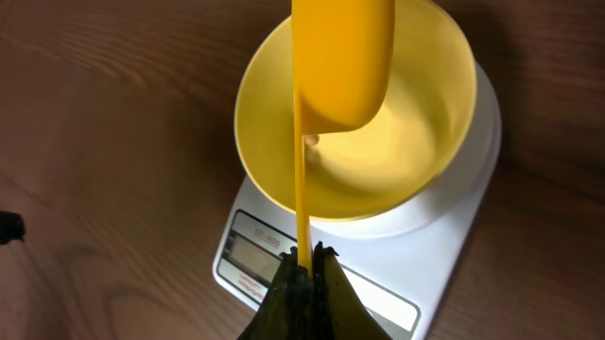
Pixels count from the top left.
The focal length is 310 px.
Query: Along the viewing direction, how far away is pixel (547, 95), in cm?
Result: Somewhere near 18.1 cm.
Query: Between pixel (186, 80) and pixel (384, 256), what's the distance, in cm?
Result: They're about 26.6 cm apart.
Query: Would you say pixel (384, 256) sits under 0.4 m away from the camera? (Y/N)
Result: Y
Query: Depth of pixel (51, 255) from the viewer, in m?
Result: Roughly 0.363 m from the viewpoint.
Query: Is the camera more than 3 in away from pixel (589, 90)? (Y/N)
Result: Y
